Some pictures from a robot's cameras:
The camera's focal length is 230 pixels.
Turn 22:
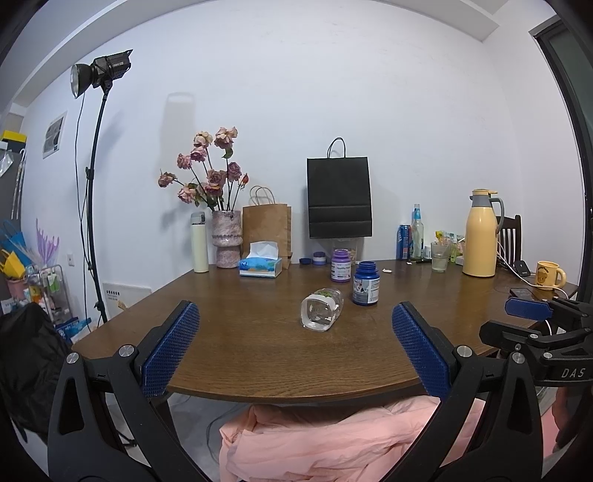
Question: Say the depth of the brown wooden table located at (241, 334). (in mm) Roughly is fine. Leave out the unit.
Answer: 384

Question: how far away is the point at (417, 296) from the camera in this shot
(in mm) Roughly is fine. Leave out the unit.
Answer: 528

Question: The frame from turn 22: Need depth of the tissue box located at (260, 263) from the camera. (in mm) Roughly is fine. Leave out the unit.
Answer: 774

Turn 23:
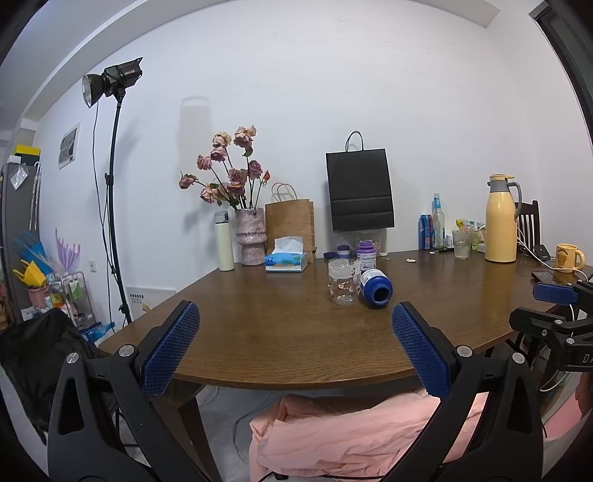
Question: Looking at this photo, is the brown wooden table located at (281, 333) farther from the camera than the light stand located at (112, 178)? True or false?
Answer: False

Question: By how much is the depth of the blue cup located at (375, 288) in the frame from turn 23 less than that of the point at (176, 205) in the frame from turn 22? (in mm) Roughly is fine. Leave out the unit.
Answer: 578

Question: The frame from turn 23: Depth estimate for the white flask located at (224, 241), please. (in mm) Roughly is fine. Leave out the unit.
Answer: 863

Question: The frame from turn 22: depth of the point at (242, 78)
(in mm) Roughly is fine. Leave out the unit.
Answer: 945

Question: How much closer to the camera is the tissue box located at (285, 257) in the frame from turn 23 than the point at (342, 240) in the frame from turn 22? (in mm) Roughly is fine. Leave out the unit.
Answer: 186

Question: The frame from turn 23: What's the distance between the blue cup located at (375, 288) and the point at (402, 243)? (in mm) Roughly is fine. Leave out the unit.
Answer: 682

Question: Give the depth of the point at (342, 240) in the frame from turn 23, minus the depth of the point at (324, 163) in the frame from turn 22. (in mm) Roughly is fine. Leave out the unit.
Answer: 141

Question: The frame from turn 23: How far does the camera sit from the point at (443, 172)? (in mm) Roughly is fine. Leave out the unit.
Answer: 946

